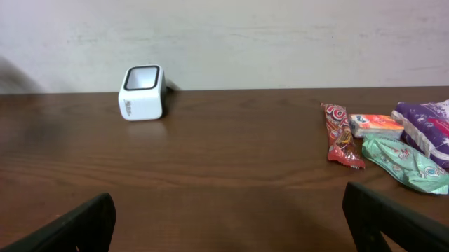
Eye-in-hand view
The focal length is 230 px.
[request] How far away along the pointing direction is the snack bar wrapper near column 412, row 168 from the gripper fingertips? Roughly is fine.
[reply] 17 cm
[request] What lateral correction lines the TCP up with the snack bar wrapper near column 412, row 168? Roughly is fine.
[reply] right: 25 cm
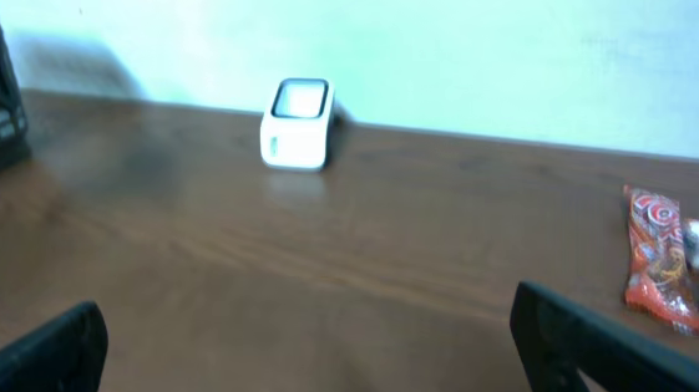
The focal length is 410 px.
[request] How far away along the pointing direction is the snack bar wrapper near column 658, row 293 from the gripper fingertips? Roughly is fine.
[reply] 18 cm
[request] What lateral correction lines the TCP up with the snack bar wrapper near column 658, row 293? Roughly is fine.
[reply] right: 29 cm
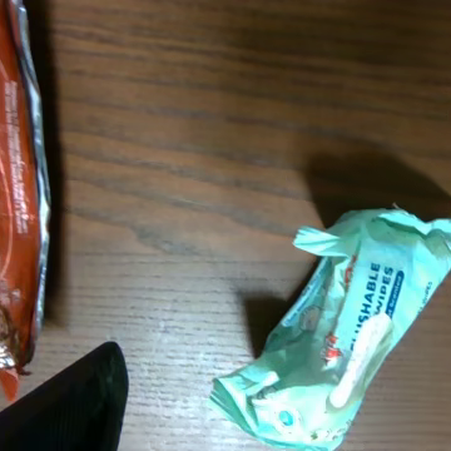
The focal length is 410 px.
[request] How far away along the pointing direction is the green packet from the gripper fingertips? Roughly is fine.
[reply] 4 cm
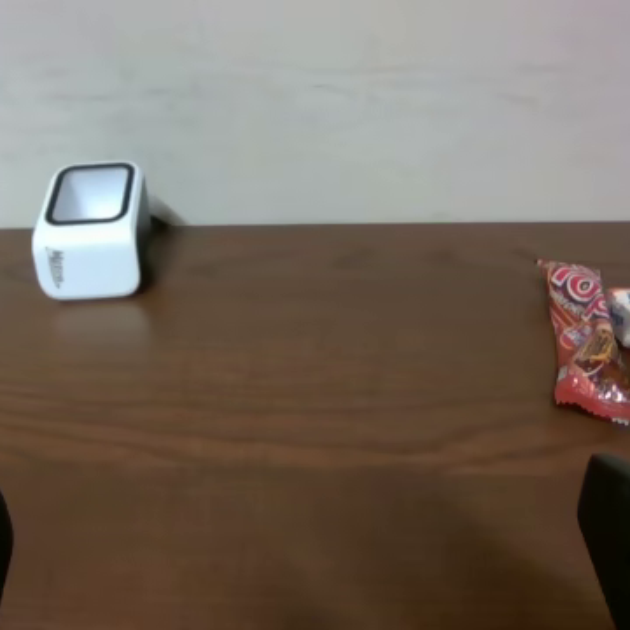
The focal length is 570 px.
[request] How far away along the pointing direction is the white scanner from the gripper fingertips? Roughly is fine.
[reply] 39 cm
